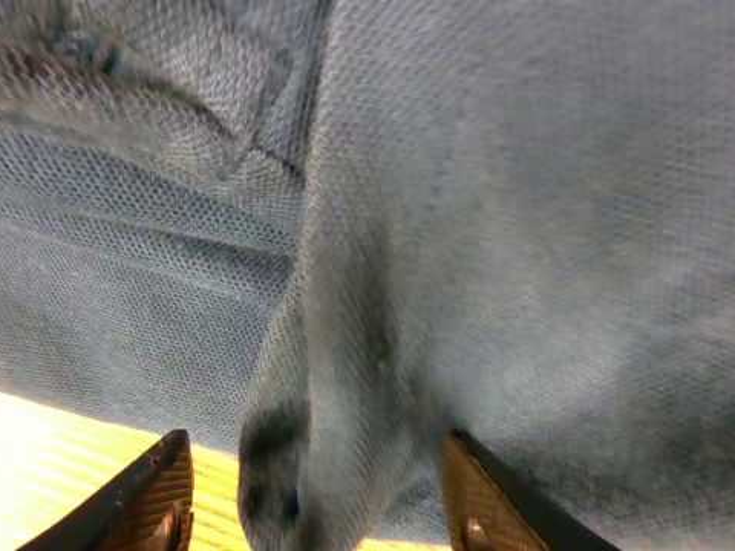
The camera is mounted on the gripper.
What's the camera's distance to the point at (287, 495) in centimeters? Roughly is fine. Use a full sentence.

Seen from the camera, the point at (287, 495) lies at a depth of 10 cm.

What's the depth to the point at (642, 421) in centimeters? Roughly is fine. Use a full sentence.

In camera coordinates, the point at (642, 421) has a depth of 10 cm.

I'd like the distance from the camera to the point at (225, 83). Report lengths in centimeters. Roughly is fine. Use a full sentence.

The estimated depth of the point at (225, 83) from the camera is 6 cm.

